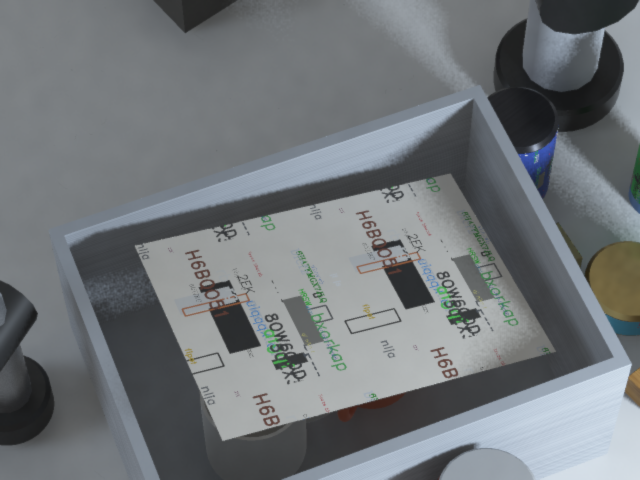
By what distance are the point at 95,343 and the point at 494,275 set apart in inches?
13.60

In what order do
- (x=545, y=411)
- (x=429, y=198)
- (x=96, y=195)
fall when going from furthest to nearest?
(x=96, y=195), (x=429, y=198), (x=545, y=411)

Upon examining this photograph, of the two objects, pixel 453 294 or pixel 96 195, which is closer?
pixel 453 294

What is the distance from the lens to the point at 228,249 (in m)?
1.70

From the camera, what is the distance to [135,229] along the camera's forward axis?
5.670 ft

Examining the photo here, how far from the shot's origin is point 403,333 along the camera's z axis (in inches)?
65.39

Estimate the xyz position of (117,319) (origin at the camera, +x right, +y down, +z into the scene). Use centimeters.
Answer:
(-18.6, 7.3, 184.2)

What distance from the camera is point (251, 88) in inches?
77.94

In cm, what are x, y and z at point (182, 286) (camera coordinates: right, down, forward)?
(-11.4, 3.9, 166.6)

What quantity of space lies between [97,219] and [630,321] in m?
0.49

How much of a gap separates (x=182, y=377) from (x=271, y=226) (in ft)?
0.60

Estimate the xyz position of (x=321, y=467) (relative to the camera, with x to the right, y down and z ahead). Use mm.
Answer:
(1, 179, 1580)

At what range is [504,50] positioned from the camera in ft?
6.43

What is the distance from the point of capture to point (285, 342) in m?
1.64

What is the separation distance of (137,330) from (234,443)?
0.672 feet

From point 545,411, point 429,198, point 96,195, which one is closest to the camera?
point 545,411

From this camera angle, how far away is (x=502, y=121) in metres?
1.82

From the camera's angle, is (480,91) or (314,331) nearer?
(314,331)

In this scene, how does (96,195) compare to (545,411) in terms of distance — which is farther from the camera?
(96,195)

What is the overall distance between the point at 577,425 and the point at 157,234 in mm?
398

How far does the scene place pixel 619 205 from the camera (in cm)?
190.6

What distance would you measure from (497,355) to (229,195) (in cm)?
27.5

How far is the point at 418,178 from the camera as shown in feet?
6.04
